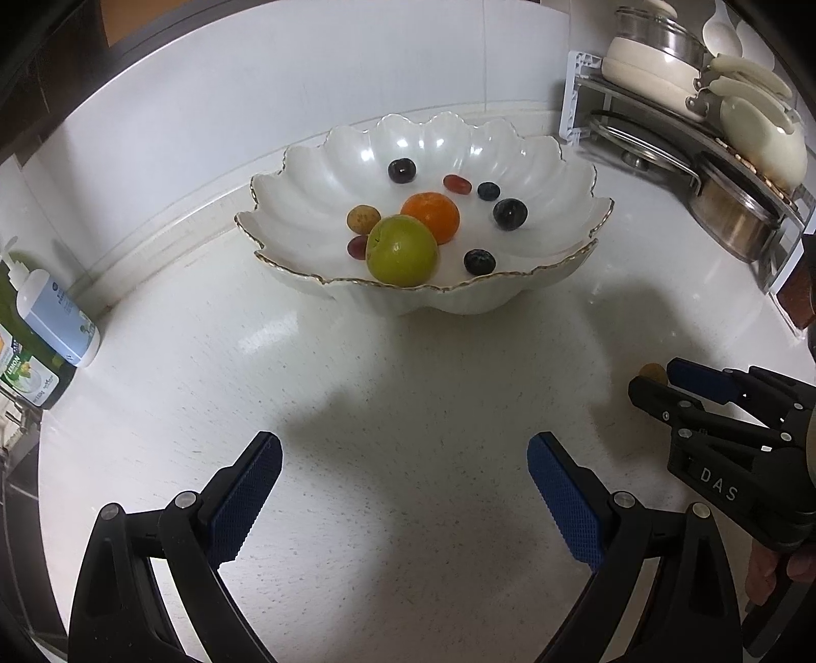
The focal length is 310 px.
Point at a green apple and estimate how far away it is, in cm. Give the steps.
Position in the image: (401, 247)
Opposite edges: (367, 242), (437, 259)
Size in pixels = sqrt((437 - 367)**2 + (259 - 242)**2) = 72 px
True size ~ 4.6 cm
Depth = focal length * true size / size in pixels = 310 * 4.6 / 72 = 19.8 cm
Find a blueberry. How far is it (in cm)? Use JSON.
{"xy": [508, 212], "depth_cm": 22.7}
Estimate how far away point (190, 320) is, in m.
0.236
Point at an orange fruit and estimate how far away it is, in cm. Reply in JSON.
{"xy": [432, 208], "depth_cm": 21.4}
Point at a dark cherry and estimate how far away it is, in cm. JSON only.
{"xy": [401, 169], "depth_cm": 28.6}
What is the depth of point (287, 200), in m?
0.243
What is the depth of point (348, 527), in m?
0.142
